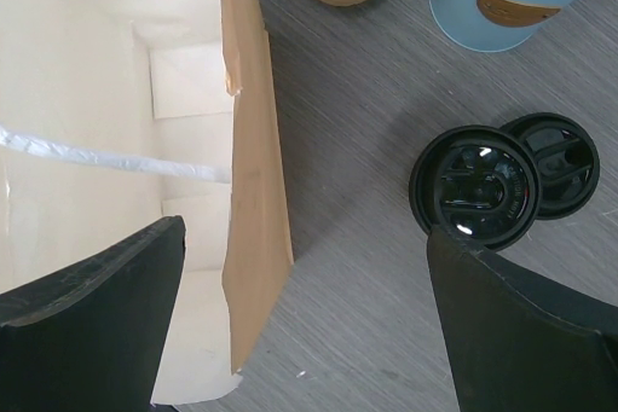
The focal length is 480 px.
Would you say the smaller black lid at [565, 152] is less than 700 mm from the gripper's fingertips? Yes
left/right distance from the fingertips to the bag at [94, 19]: Around 147 mm to the left.
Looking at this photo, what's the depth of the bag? Depth: 321 mm.
